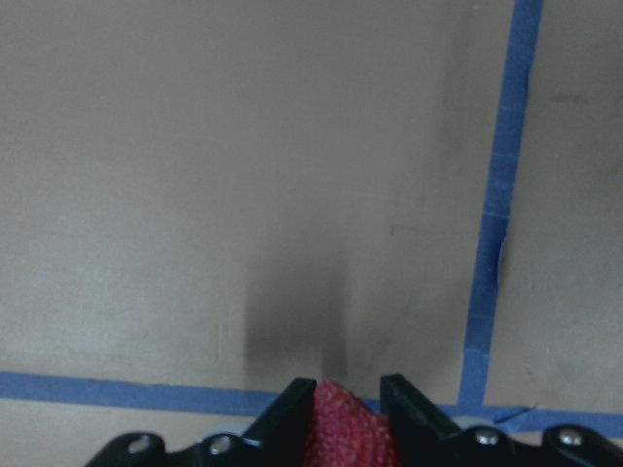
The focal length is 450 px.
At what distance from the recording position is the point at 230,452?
10.7 centimetres

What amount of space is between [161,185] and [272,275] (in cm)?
4.9

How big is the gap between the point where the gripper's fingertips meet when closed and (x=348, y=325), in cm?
2.5

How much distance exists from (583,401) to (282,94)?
6.28 inches

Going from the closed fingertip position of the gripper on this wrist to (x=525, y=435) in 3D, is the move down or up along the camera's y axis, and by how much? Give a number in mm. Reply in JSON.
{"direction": "down", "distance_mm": 18}

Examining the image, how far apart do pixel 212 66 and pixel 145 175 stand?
43mm

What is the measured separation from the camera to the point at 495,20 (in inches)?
6.02

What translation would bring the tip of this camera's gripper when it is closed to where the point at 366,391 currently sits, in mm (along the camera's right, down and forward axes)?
(7, 0, 5)

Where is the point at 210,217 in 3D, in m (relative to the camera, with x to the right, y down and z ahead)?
(-0.035, -0.006, 0.155)

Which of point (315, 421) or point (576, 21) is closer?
point (315, 421)

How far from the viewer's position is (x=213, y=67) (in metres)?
0.149

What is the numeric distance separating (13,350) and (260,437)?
0.334 ft

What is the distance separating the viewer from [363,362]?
164 mm

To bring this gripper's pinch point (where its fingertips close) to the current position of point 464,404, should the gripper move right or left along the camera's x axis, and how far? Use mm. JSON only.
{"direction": "right", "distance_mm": 44}

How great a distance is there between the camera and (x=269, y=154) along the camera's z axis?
0.504 ft

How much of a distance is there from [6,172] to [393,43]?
0.136 metres

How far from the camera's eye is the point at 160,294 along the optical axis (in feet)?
0.515

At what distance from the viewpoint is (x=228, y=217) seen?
0.155m

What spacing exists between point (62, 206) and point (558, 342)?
0.600 ft

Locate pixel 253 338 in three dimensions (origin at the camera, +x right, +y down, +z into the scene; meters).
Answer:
(-0.021, 0.037, 0.161)

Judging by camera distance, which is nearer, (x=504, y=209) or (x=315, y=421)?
(x=315, y=421)

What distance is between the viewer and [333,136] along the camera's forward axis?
0.506 ft

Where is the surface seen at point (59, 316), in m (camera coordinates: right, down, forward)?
(-0.087, 0.028, 0.156)

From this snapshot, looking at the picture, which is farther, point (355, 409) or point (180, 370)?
point (180, 370)

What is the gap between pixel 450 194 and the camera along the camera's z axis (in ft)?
0.521
